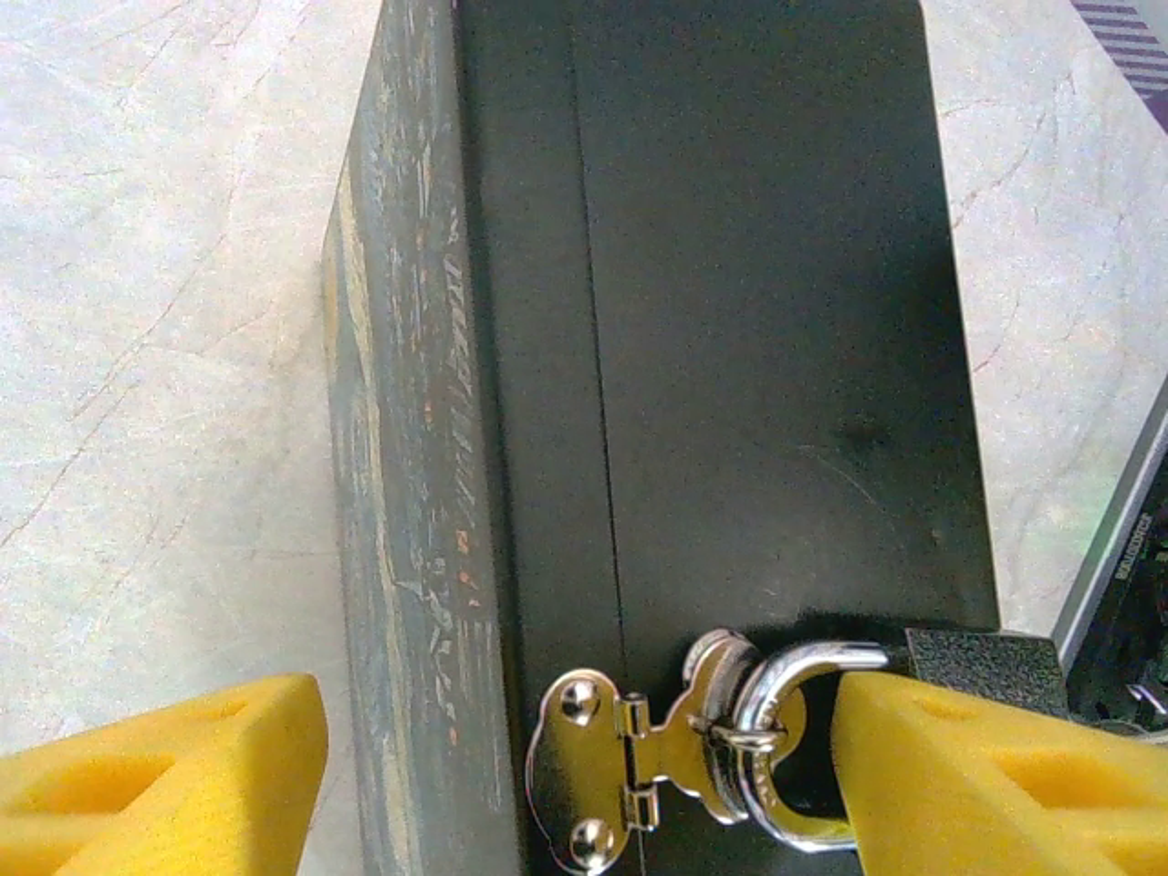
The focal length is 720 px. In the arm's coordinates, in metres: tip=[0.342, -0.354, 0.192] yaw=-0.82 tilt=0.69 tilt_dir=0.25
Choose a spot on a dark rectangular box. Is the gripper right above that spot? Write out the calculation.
Dark rectangular box: pixel (767, 329)
Where the gripper would land: (579, 711)
Gap right in the image ≈ 0.027 m
Gap up in the image ≈ 0.051 m
Image right, in the arm's axes = (cos(yaw), sin(yaw)) = (cos(-0.82), sin(-0.82)) = (0.682, -0.731)
Image up, in the arm's axes = (-sin(yaw), cos(yaw)) = (0.731, 0.682)
Move = gap right * image right + gap up * image up = 0.027 * (0.682, -0.731) + 0.051 * (0.731, 0.682) = (0.056, 0.015) m
Goal = tip + move = (0.342, -0.354) + (0.056, 0.015) = (0.398, -0.339) m
Length of the move = sqrt(0.056^2 + 0.015^2) = 0.058 m
Lined up (within 0.02 m)? 0.058 >= 0.02, so no
